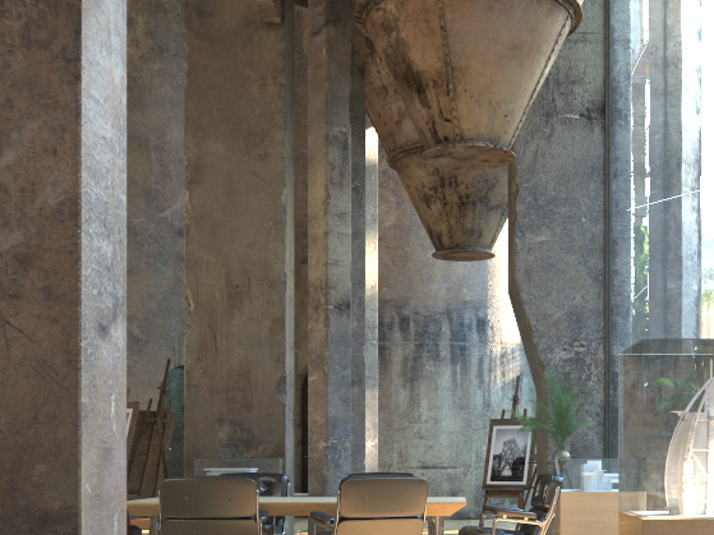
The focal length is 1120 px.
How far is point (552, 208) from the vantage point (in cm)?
1170

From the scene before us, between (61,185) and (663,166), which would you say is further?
(663,166)

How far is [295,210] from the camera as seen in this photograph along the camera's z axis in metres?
20.1

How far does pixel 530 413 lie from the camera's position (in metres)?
19.2

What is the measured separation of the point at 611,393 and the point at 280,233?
14129mm

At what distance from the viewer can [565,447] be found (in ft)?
37.0

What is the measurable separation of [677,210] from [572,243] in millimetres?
16088

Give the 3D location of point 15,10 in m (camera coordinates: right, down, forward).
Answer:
(-1.54, -1.14, 5.54)

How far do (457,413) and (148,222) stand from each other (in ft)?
20.0

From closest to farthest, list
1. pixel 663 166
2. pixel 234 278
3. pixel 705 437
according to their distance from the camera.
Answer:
pixel 234 278, pixel 705 437, pixel 663 166

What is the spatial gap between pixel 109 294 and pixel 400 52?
4905 mm

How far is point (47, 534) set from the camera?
5.13 meters

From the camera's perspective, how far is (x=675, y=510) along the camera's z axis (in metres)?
32.6

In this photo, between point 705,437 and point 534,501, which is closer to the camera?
point 534,501

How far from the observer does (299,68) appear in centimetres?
2042

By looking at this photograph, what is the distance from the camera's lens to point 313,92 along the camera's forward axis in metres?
11.9

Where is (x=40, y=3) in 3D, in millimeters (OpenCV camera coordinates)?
(-1428, -1174, 5540)

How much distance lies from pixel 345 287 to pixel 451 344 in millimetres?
7374

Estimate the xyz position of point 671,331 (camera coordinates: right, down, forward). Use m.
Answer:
(7.34, 1.44, 25.91)

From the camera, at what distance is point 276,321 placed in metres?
12.3

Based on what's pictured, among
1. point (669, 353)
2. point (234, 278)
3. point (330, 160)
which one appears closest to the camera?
point (330, 160)

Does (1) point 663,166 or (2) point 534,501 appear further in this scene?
(1) point 663,166

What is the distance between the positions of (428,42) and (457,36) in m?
0.26
